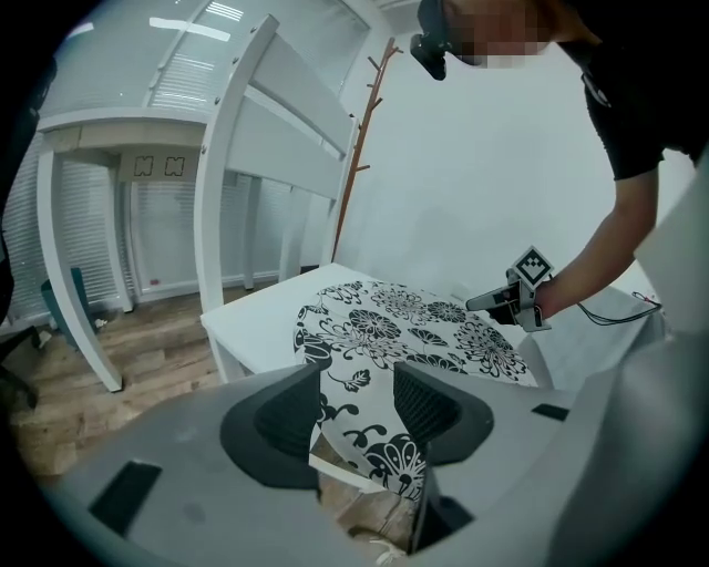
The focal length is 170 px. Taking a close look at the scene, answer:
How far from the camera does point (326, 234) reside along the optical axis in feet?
1.545

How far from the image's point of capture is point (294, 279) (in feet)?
1.142

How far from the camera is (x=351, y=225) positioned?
49.05 inches

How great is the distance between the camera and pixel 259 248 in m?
1.015

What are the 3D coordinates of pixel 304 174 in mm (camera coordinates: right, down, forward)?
(-100, -208, 280)

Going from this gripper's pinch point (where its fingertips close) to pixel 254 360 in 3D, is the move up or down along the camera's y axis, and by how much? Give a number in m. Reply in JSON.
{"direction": "down", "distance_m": 0.030}

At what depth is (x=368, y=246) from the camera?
3.894 ft

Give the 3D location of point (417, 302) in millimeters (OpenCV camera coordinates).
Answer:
(133, 45, 354)

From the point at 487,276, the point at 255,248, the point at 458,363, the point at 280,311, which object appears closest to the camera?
the point at 458,363

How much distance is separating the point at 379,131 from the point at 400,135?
0.626ft

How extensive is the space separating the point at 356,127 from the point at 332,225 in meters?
0.287

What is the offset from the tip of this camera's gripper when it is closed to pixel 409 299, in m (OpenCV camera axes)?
(0.108, -0.016, 0.246)

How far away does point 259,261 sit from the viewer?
1.056 m

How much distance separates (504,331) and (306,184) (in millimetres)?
1096

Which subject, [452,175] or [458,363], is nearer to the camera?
[458,363]

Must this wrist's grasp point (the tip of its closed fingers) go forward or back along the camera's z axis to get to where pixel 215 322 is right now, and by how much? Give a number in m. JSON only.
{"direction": "forward", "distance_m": 0.066}

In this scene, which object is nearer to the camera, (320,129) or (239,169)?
(239,169)

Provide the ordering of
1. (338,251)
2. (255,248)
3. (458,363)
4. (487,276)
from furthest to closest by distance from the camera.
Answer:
(338,251)
(255,248)
(487,276)
(458,363)

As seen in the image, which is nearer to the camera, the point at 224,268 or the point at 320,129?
the point at 320,129

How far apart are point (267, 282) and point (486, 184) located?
1494 millimetres

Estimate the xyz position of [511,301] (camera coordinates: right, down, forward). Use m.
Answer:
(0.333, 0.042, 0.283)

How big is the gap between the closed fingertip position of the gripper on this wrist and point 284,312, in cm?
17.6

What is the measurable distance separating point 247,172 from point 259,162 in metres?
0.026

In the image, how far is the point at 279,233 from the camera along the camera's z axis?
108.3cm

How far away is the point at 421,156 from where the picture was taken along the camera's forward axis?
85.3cm

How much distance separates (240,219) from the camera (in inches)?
33.18

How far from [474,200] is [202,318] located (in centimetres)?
112.6
